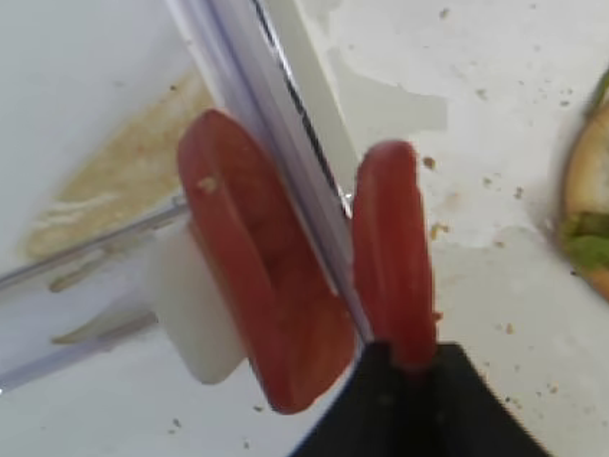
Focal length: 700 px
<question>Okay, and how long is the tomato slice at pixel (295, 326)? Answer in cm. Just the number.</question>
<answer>8.4</answer>
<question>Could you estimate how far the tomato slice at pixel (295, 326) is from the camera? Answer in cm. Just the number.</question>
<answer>18.3</answer>
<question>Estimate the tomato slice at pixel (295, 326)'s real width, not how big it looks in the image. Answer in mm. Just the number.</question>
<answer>27</answer>
